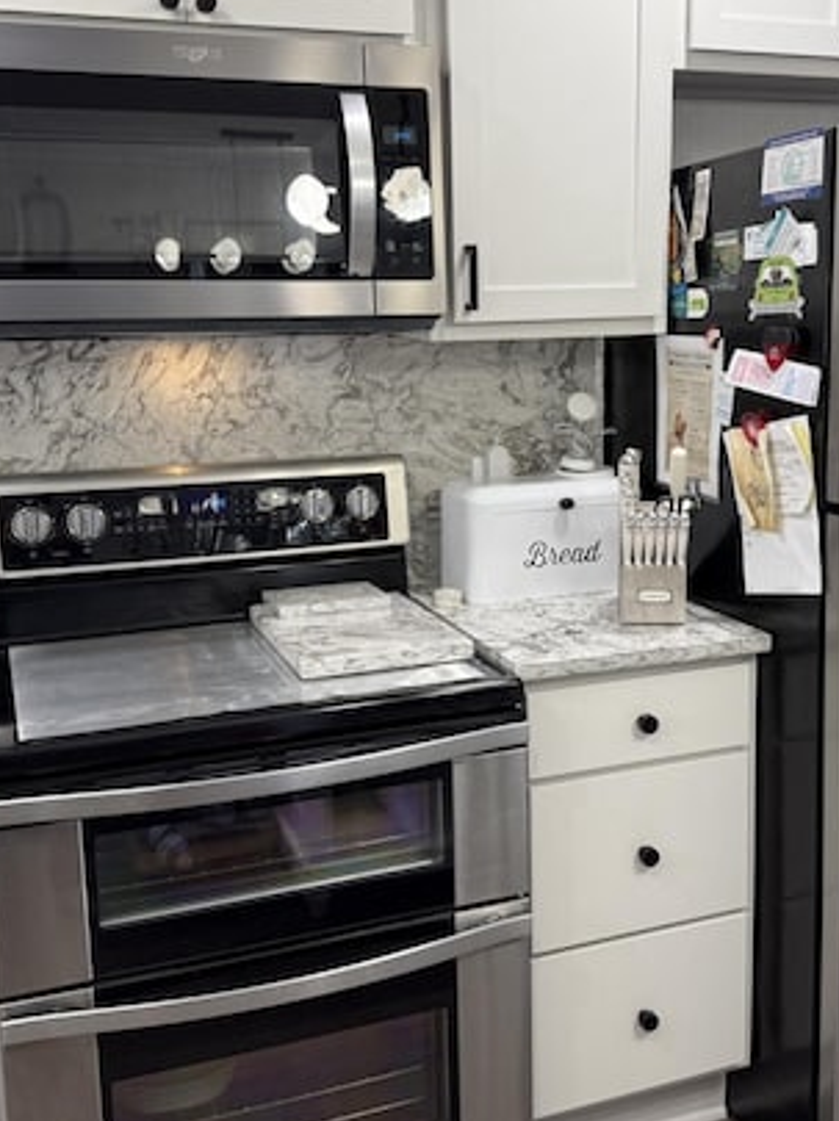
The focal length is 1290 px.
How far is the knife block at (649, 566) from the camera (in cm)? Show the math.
Edge pixels: (654, 506), (650, 626)
Real span: about 20.8 cm
Span in the image = sqrt((654 - 650)^2 + (626 - 506)^2) = 120 px
Depth = focal length * real span / span in the image = 1290 * 20.8 / 120 = 223.6 cm
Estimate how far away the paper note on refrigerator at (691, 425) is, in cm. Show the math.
Edge pixels: (700, 333), (700, 497)
Real span: about 29.8 cm
Span in the image = 497 - 333 = 164 px
Depth = focal length * real span / span in the image = 1290 * 29.8 / 164 = 234.4 cm
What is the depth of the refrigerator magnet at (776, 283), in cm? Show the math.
Edge pixels: (776, 256), (776, 317)
Real span: about 9.7 cm
Span in the image = 317 - 256 = 61 px
Depth = focal length * real span / span in the image = 1290 * 9.7 / 61 = 205.1 cm
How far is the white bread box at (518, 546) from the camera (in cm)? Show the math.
Edge pixels: (439, 537), (618, 537)
Real span: about 33.5 cm
Span in the image = 618 - 439 = 179 px
Depth = focal length * real span / span in the image = 1290 * 33.5 / 179 = 241.4 cm
